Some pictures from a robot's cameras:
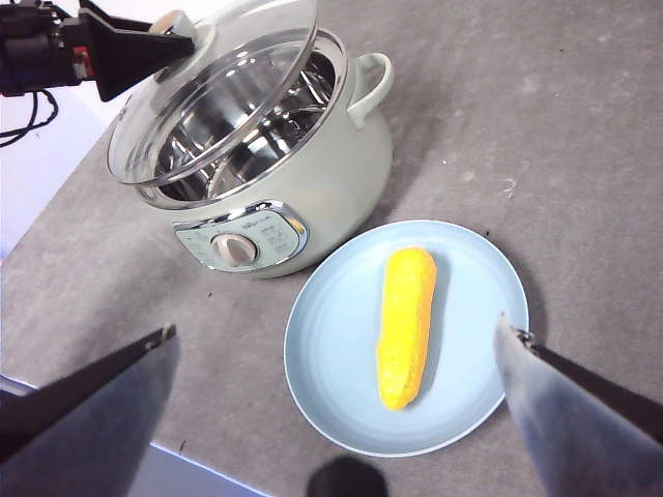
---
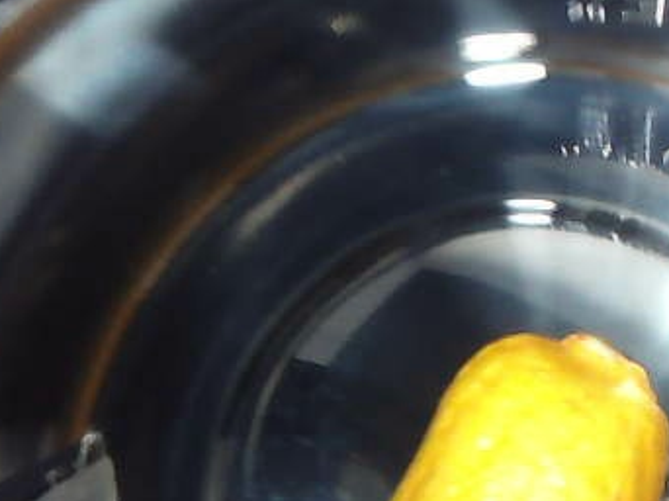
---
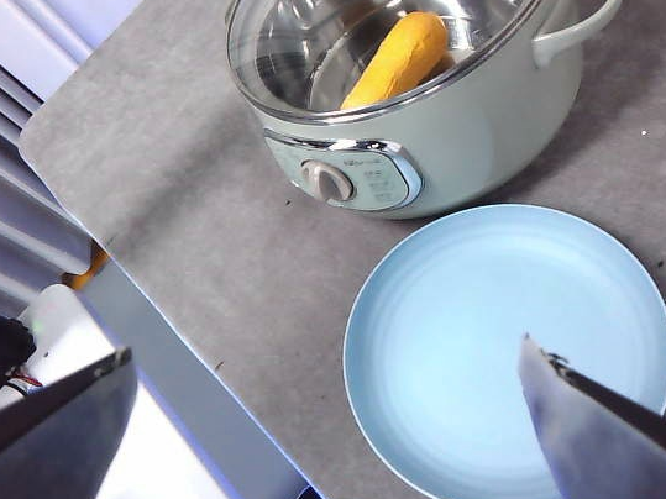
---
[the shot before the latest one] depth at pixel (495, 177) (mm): 197
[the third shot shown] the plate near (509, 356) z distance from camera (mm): 359
